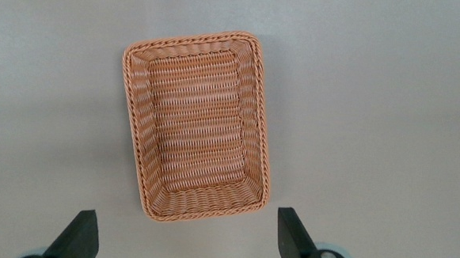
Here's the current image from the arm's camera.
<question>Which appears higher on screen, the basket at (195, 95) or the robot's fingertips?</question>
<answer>The basket at (195, 95).</answer>
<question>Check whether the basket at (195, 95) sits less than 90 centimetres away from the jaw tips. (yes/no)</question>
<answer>Yes.</answer>
